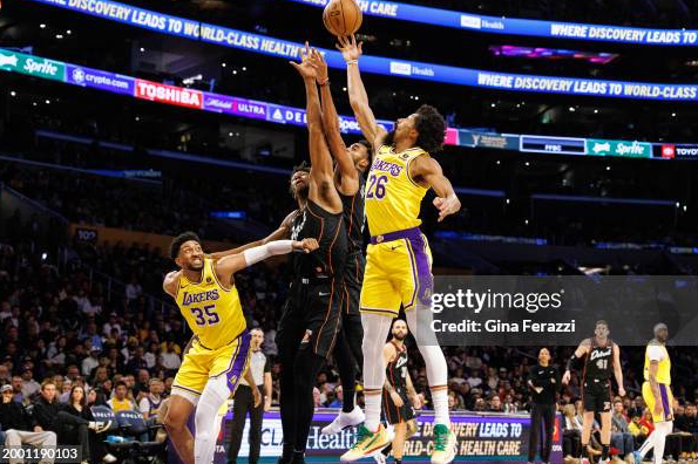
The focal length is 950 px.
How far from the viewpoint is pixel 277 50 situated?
125 ft

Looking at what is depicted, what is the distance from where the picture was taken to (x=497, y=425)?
61.6ft

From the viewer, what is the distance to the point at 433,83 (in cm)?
4329

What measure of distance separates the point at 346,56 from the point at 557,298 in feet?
50.2

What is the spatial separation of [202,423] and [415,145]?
10.2 ft

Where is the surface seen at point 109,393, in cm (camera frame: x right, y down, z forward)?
(-402, 271, 1593)

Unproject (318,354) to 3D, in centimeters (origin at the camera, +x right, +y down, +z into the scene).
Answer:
(-25, 101, 784)

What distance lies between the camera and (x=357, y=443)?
25.7ft

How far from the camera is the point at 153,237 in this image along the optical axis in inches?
1174

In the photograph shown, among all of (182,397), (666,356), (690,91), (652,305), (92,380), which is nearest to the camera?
(182,397)

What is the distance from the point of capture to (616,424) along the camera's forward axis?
2111 cm

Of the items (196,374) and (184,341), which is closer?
(196,374)

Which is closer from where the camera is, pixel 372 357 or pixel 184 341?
pixel 372 357

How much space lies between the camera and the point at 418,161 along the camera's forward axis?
24.6ft

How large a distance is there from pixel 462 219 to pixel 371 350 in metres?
36.4

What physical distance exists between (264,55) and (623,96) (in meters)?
18.1

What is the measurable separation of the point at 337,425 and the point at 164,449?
614cm

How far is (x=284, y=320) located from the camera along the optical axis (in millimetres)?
8167

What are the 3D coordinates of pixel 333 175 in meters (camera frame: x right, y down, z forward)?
(-0.13, -0.49, 8.17)

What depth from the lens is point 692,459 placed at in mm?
22372

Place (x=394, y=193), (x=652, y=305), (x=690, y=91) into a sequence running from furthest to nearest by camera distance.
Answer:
(x=690, y=91)
(x=652, y=305)
(x=394, y=193)

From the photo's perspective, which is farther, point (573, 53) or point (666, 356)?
point (573, 53)

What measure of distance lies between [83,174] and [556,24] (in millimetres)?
23231
